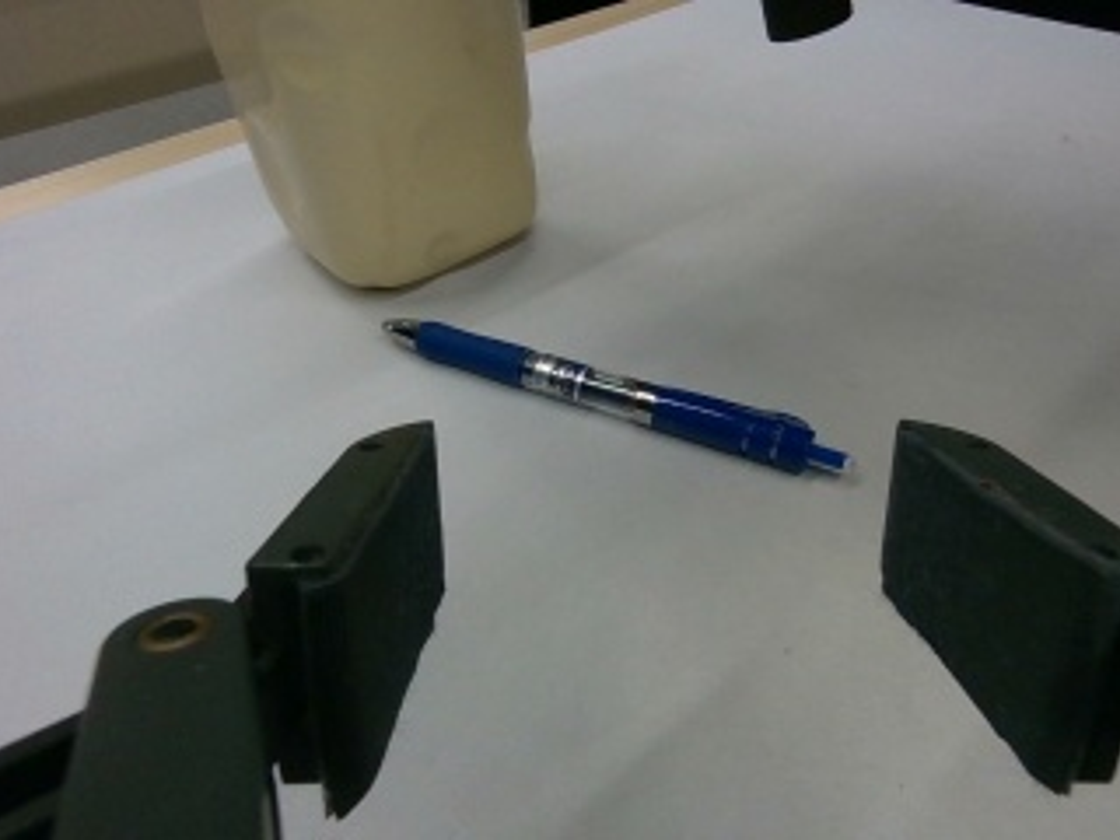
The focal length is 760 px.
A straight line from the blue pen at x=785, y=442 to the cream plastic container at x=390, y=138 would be fifteen centimetres long.
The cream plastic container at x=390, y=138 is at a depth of twenty-three centimetres.
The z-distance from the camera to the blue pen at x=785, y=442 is twenty centimetres.
